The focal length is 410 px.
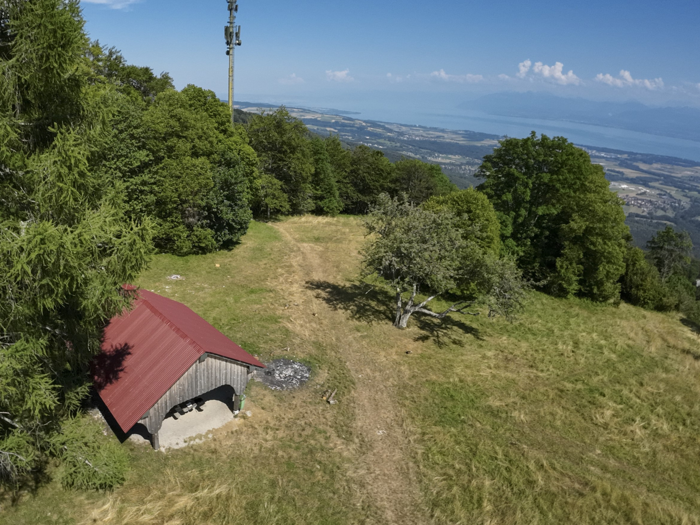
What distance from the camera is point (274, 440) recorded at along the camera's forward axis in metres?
16.4

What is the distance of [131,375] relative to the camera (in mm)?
15099

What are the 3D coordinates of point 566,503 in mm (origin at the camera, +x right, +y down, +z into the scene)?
(7789, 8687, 14745)

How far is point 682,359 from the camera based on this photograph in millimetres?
29485

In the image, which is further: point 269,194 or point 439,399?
point 269,194

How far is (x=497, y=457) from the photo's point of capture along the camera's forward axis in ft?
55.0

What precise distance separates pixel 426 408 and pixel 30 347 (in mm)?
15798

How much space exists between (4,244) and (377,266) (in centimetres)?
1846

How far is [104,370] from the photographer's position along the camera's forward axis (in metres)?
15.5

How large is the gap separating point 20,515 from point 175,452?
4507 millimetres

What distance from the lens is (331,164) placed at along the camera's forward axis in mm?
59797

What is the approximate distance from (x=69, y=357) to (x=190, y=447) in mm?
5425

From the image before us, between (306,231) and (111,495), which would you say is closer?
(111,495)

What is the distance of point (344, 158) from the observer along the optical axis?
61.3 metres

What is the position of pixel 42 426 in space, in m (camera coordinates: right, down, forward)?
(-9.08, 4.83, 12.02)

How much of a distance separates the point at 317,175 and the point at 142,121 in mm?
27655

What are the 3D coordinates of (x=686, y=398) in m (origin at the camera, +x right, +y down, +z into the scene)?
(19.33, 7.80, 23.57)

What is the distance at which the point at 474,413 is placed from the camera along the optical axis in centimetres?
1961

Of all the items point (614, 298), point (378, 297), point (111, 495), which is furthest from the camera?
point (614, 298)

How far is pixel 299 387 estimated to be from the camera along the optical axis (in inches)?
784

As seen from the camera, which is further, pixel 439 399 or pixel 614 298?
pixel 614 298

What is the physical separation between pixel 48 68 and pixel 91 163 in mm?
3272

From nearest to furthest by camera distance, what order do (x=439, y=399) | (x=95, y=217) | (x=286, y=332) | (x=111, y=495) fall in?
(x=95, y=217) < (x=111, y=495) < (x=439, y=399) < (x=286, y=332)
